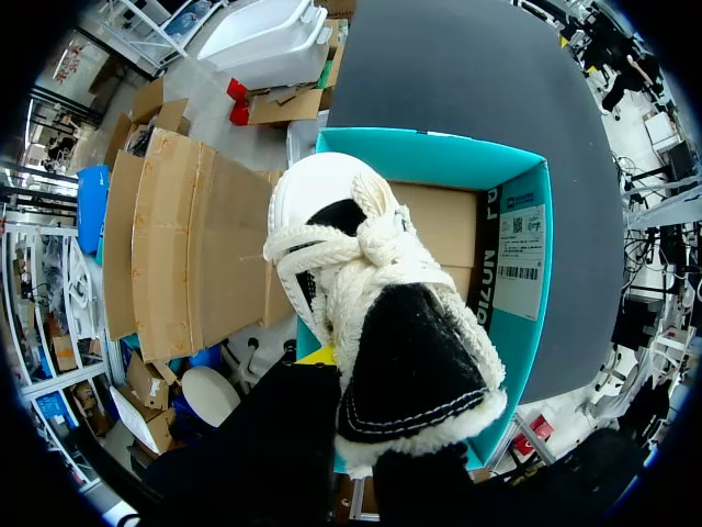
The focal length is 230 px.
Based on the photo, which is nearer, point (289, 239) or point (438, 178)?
point (289, 239)

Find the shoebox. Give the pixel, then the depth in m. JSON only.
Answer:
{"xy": [516, 253], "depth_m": 0.199}

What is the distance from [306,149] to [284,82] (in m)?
0.32

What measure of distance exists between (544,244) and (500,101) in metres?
0.32

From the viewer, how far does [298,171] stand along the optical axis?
13.3 centimetres

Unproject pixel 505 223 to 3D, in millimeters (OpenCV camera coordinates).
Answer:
(172, -39, 220)

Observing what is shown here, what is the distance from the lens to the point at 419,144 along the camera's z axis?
181 millimetres

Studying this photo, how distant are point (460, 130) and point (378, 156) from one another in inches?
7.70

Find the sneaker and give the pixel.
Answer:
(380, 317)

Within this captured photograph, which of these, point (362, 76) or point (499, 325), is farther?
point (362, 76)

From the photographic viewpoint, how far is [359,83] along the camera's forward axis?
320 mm

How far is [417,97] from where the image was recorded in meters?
0.31

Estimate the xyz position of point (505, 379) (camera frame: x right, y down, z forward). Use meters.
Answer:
(0.163, 0.130, 0.183)

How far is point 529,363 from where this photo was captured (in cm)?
15.6

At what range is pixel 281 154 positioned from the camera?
44.60 inches

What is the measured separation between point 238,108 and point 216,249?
40.94 inches

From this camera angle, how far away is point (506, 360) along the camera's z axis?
19.1cm

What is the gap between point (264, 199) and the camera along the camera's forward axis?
725mm

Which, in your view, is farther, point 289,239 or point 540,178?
point 540,178
